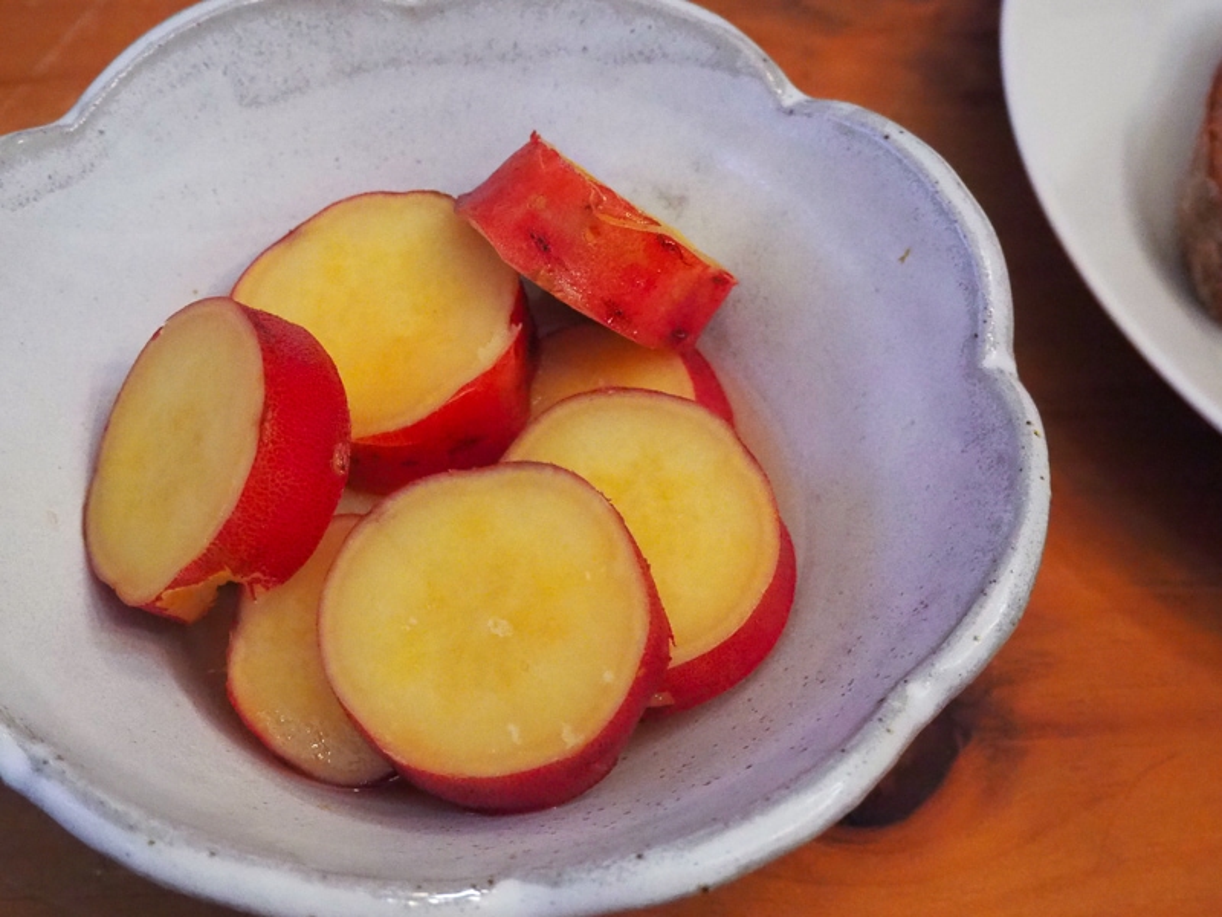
Give me the range from the camera to the spot at [75, 601]. (Unit: centimetres) 19.1cm, roughly.
What's the 3D distance the sweet potato round slice located at [494, 635] to the spot at [400, 72]? (Unit: centimetres) The distance is about 10.6cm.
For the log: distance between the spot at [46, 688] and the spot at [75, 601]? (Unit: centimetres) Looks like 1.8cm.
